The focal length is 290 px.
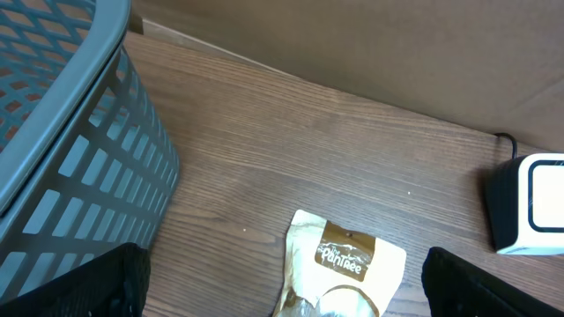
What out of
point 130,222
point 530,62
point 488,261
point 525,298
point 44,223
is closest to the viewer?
point 525,298

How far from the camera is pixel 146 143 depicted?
10.49 inches

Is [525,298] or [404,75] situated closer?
[525,298]

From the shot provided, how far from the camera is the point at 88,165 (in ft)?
0.617

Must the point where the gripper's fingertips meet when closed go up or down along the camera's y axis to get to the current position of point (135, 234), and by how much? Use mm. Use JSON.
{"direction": "down", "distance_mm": 44}

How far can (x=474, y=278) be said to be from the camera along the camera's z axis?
0.072 meters

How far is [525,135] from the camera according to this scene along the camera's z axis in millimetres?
427

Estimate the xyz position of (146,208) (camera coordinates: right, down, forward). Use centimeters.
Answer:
(-14.7, 5.3, 30.7)

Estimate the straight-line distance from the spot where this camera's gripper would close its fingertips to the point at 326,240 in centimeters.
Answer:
29.2

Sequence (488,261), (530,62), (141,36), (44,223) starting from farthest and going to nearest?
(141,36), (488,261), (530,62), (44,223)

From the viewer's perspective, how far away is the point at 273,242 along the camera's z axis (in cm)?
38.7

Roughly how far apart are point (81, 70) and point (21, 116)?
1.132ft

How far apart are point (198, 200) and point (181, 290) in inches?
4.62

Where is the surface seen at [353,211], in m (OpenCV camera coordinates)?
(0.100, 0.074, 0.404)

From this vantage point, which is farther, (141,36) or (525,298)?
(141,36)

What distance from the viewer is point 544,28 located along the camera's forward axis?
28.4cm

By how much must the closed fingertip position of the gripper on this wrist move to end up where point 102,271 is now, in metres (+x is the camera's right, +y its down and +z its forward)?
(-0.047, -0.004, -0.020)

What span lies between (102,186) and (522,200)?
43.9 centimetres

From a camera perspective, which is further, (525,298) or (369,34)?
(369,34)

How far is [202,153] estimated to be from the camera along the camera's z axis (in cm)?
43.0

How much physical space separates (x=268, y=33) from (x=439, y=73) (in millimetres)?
252

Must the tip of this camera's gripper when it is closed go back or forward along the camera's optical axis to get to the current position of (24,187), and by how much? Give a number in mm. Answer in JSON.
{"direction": "forward", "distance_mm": 40}

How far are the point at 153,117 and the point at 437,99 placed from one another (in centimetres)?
39.1

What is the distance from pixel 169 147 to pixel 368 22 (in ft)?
0.933

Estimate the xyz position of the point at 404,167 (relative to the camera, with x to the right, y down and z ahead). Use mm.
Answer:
(183, 12, 429)

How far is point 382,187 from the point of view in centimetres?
41.7

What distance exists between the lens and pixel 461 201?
1.351ft
